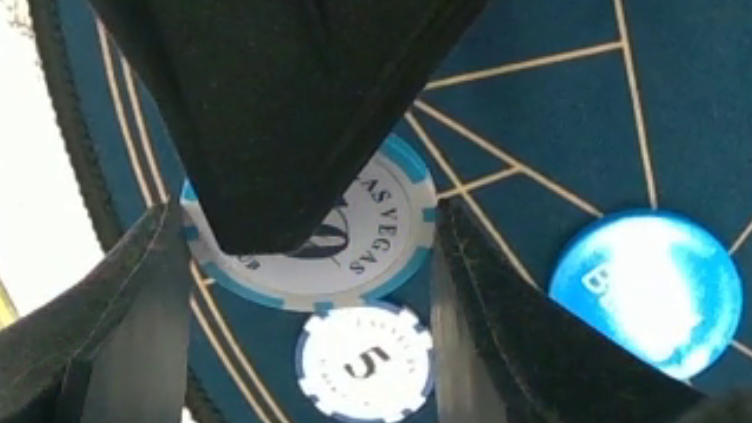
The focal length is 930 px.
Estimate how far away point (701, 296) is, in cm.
24.2
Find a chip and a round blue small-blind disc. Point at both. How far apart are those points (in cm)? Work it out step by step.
Chip: pixel (374, 239), depth ≈ 14.4 cm
Round blue small-blind disc: pixel (646, 275), depth ≈ 24.2 cm
Gap across the image ≈ 7.7 cm
Depth gap = 24.2 - 14.4 = 9.8 cm
Distance = sqrt(gap across the image^2 + depth gap^2) = sqrt(7.7^2 + 9.8^2) = 12.5 cm
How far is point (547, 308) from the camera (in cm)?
9.8
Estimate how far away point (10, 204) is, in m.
0.267
